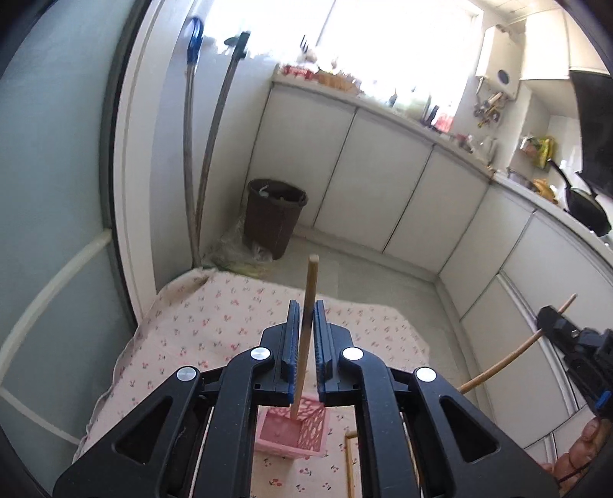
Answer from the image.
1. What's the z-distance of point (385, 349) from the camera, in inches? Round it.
18in
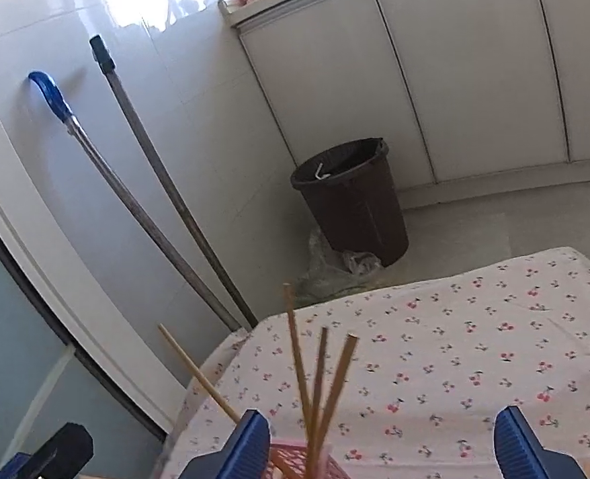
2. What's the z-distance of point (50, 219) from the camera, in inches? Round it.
18in
